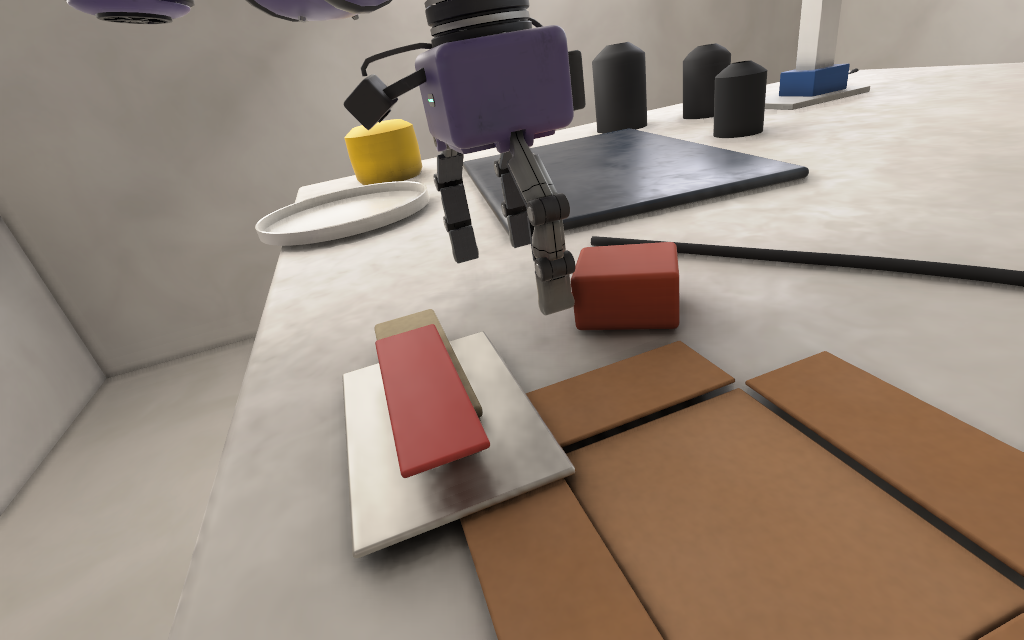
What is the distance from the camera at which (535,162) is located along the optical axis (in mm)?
297

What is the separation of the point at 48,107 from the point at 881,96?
2460mm

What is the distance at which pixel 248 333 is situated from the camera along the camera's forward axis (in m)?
2.229

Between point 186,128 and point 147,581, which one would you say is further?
point 186,128

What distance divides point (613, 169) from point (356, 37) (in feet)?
5.481

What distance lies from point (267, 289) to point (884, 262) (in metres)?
2.273

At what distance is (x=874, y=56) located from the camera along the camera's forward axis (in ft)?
7.462

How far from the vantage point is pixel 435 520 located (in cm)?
20.7

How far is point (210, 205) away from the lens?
198.2 cm

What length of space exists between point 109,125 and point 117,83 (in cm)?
15.1

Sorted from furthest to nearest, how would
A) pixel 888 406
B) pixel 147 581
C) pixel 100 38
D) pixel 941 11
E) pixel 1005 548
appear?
pixel 941 11 → pixel 100 38 → pixel 147 581 → pixel 888 406 → pixel 1005 548

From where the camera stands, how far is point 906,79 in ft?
3.581

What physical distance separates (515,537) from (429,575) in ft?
0.124

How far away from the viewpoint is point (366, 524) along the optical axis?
0.211 metres

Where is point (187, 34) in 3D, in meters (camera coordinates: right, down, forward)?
(-1.152, -1.013, 1.751)

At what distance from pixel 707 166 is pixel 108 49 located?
208.7cm

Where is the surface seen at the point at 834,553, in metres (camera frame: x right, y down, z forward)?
(0.115, 0.083, 0.175)

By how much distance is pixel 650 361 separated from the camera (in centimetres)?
28.9

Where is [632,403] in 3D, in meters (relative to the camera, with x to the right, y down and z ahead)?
(0.063, 0.044, 0.258)

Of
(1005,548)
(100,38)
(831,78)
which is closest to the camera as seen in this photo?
(1005,548)

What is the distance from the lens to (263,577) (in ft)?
0.688

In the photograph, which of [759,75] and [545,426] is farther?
[759,75]
